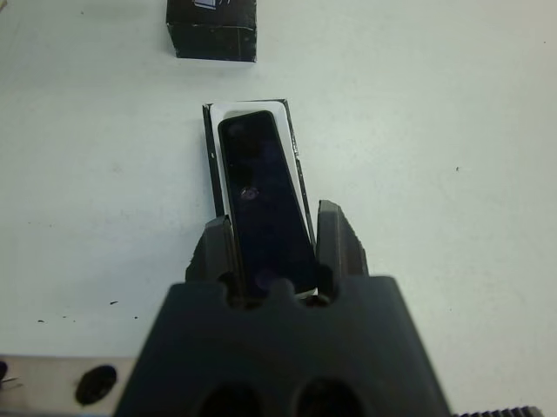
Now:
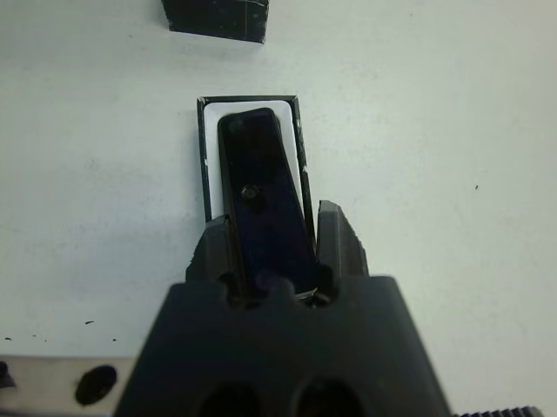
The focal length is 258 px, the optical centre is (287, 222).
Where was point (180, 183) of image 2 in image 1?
[187, 184]
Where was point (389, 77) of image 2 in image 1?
[372, 84]
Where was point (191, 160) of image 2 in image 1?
[199, 164]
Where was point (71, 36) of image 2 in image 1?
[91, 64]
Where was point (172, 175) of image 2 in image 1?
[180, 177]
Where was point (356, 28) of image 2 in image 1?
[339, 44]
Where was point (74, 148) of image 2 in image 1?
[94, 157]
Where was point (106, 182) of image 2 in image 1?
[122, 186]
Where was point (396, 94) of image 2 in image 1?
[379, 97]
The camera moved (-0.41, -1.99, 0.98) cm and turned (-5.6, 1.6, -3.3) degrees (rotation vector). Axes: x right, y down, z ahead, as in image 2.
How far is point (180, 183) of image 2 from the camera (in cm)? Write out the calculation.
Same point in image 1: (187, 184)
Lens distortion: small
Without the rotation = (187, 184) rotated by (5.6, -1.6, 3.3) degrees = (180, 151)
Disparity in y = 151 − 183 = -32 px
Pixels from centre = 151 − 222 = -71 px
Depth = (focal length × move down − pixels from centre × move ahead) / disparity = (258 × (-1.99) − (-71) × 0.98) / (-32) = (-513.42 − (-69.58)) / (-32) = -443.84 / (-32) = 13.9 cm
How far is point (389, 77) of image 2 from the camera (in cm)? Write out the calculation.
Same point in image 1: (372, 84)
Lens distortion: small
Without the rotation = (372, 84) rotated by (5.6, -1.6, 3.3) degrees = (378, 57)
Disparity in y = 57 − 77 = -20 px
Pixels from centre = 57 − 222 = -165 px
Depth = (focal length × move down − pixels from centre × move ahead) / disparity = (258 × (-1.99) − (-165) × 0.98) / (-20) = (-513.42 − (-161.7)) / (-20) = -351.72 / (-20) = 17.6 cm
